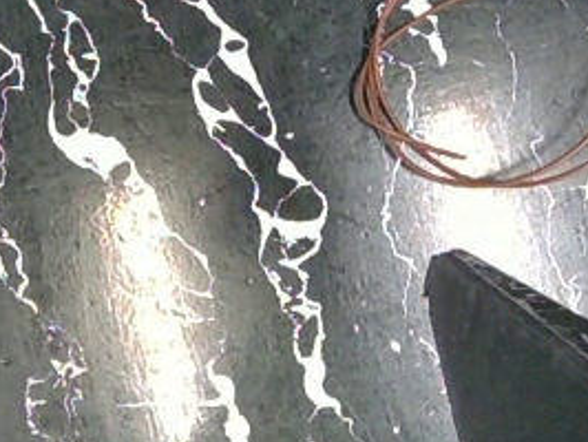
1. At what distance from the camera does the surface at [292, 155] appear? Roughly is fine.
0.31 m
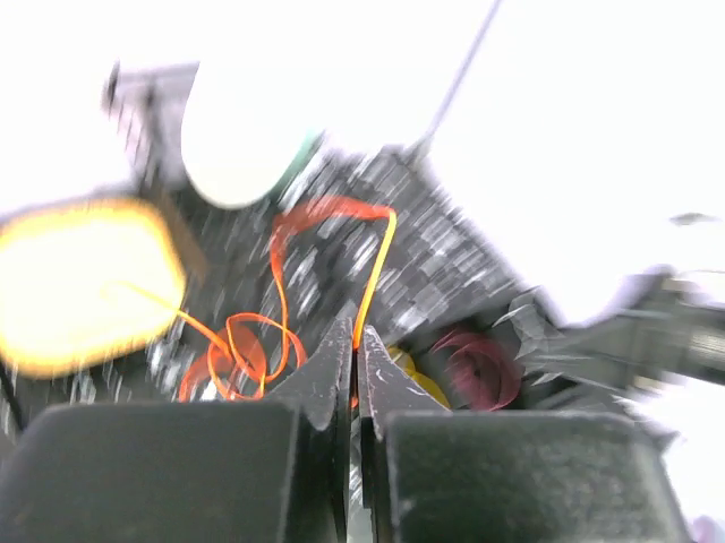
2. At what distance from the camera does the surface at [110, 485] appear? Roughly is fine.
0.03 m
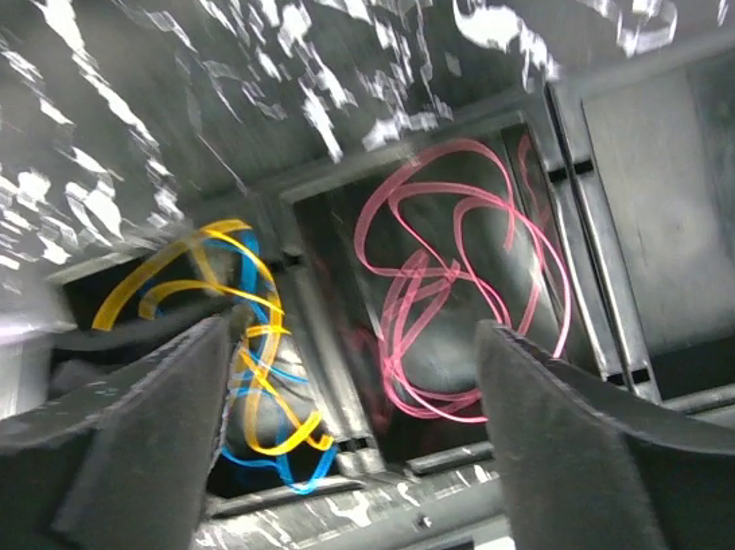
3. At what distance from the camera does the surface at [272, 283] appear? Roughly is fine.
0.31 m
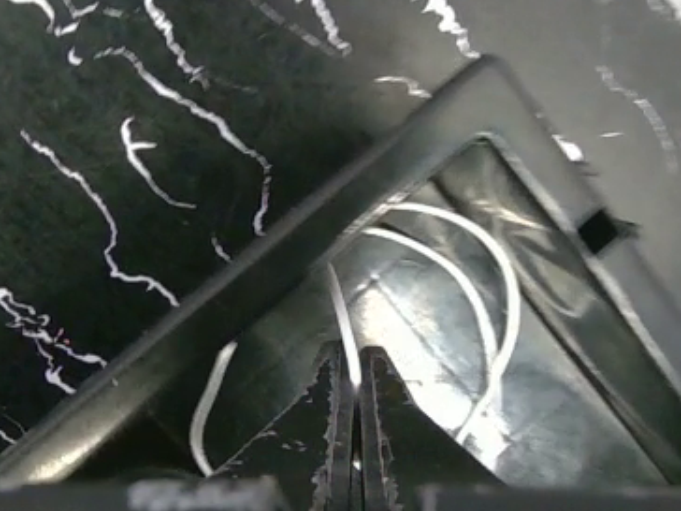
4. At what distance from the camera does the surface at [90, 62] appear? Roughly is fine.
0.19 m
